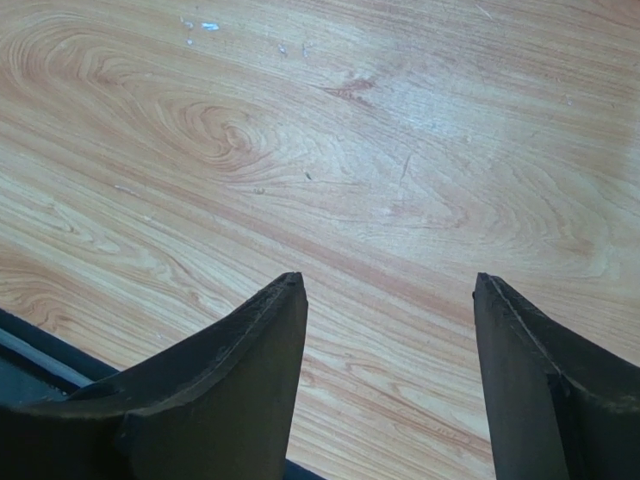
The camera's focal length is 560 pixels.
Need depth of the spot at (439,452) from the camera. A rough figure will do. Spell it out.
Twenty-six centimetres.

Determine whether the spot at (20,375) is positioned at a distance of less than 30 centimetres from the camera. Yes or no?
No.

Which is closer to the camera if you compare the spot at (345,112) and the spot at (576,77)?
The spot at (576,77).

